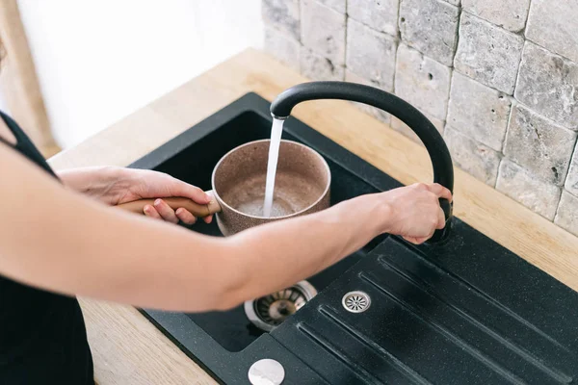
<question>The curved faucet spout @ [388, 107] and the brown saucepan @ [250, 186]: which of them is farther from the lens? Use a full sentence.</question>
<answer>Out of the curved faucet spout @ [388, 107] and the brown saucepan @ [250, 186], the one further from the camera is the brown saucepan.</answer>
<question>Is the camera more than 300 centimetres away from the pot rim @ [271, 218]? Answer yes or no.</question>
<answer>No</answer>
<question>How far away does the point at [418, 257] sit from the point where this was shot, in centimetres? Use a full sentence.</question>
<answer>The distance from the camera to the point at [418, 257] is 147.4 centimetres.</answer>
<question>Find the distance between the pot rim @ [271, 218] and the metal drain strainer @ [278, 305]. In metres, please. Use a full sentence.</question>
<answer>In the real scene, the pot rim @ [271, 218] and the metal drain strainer @ [278, 305] are separated by 0.242 metres, point to point.</answer>
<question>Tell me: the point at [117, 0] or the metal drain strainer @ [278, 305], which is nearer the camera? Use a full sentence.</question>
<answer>Checking the point at [117, 0] against the metal drain strainer @ [278, 305], the one with less depth is the metal drain strainer @ [278, 305].</answer>
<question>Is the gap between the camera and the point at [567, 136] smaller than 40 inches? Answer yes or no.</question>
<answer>No</answer>
